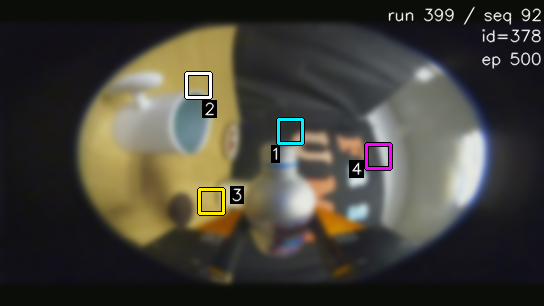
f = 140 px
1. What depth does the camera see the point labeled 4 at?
106.1 centimeters
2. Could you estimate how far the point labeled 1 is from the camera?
103.1 centimeters
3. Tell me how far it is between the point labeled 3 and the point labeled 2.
45.3 centimeters
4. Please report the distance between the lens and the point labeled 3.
47.3 centimeters
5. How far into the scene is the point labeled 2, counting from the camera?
22.6 centimeters
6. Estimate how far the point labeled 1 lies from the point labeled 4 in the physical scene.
88.7 centimeters
